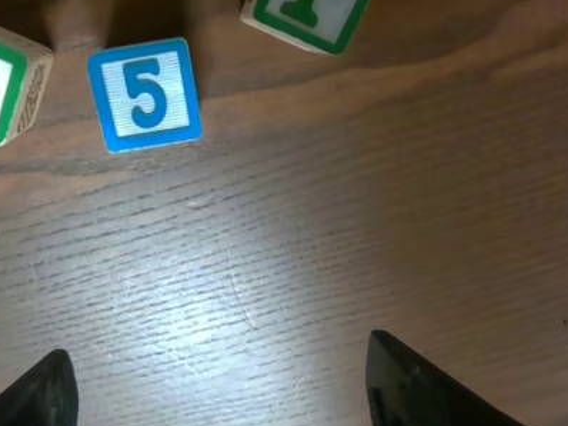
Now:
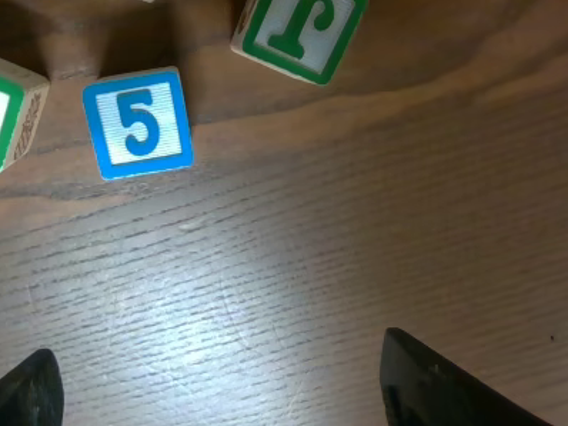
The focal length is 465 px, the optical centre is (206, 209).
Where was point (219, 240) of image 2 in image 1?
[227, 218]
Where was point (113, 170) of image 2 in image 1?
[119, 143]
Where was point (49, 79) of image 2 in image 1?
[53, 50]
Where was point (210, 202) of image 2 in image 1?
[218, 178]
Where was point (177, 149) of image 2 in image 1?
[185, 121]
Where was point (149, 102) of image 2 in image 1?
[156, 72]
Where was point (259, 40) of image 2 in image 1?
[270, 7]
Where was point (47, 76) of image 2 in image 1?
[52, 47]
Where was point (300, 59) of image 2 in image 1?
[313, 27]
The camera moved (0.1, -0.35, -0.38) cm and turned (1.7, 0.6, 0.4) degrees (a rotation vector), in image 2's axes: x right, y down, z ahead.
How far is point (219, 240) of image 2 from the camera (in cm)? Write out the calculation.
Match in image 1: (227, 218)
Lens distortion: small
Without the rotation = (227, 218) rotated by (-1.7, -0.6, -0.4) degrees = (222, 232)
Parallax in y = 232 - 240 = -8 px, too small to triangulate
Estimated depth ≈ 19.0 cm
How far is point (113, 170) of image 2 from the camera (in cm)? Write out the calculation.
Match in image 1: (119, 143)
Lens distortion: small
Without the rotation = (119, 143) rotated by (-1.7, -0.6, -0.4) degrees = (114, 158)
Parallax in y = 158 - 170 = -12 px
Pixels from centre = 158 - 209 = -51 px
Depth = (focal length × move down - pixels from centre × move ahead) / parallax = (465 × (-0.35) - (-51) × (-0.38)) / (-12) = (-162.75 - 19.38) / (-12) = -182.13 / (-12) = 15.2 cm
